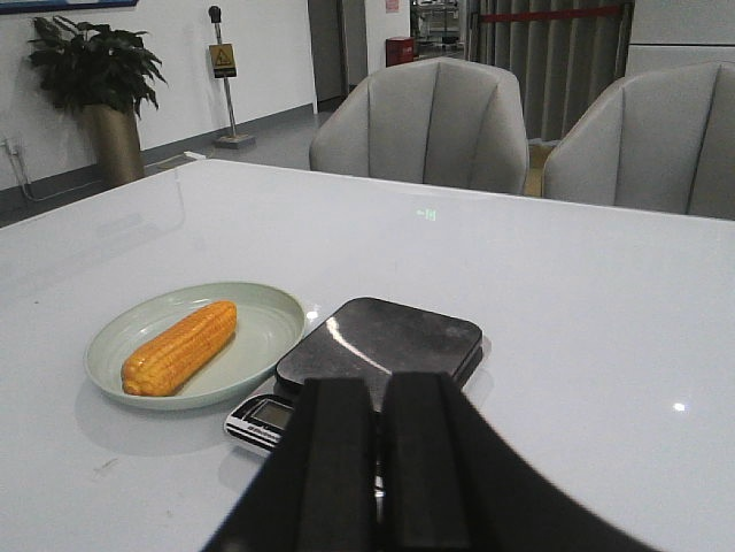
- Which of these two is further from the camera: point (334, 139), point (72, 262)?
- The farther one is point (334, 139).
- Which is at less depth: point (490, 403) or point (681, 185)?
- That would be point (490, 403).
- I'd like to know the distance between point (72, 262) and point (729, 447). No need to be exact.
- Straight line: 75 centimetres.
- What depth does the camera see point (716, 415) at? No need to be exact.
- Depth: 43 centimetres.
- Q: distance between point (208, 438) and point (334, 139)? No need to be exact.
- Straight line: 90 centimetres.
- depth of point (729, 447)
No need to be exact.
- The camera is 40 centimetres from point (729, 447).
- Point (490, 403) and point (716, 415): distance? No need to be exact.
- Around 17 centimetres, point to point.
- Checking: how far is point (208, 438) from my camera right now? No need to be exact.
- Point (208, 438) sits about 44 centimetres away.
